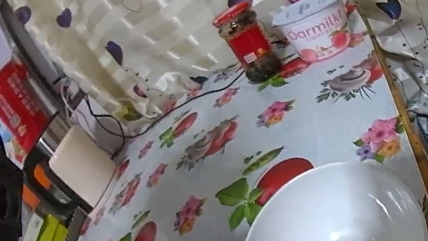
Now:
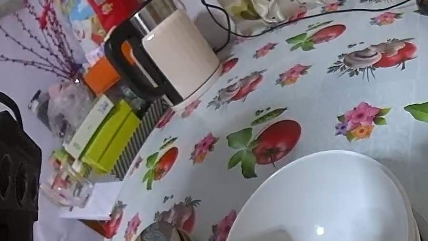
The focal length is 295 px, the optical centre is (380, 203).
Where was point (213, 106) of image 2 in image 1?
[112, 212]
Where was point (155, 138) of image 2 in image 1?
out of view
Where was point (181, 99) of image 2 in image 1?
[91, 207]
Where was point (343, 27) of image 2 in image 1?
[196, 114]
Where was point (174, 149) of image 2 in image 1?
out of view
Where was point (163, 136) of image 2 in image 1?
out of view
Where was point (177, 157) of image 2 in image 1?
out of view
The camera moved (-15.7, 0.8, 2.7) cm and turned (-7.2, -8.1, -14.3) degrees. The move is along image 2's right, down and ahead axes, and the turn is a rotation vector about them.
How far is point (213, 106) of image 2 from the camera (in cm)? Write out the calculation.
In image 1: (112, 212)
Lens distortion: too large to triangulate
Estimated depth: about 42.3 cm
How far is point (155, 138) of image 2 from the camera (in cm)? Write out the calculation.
In image 1: out of view, so can't triangulate
Estimated depth: about 45.3 cm
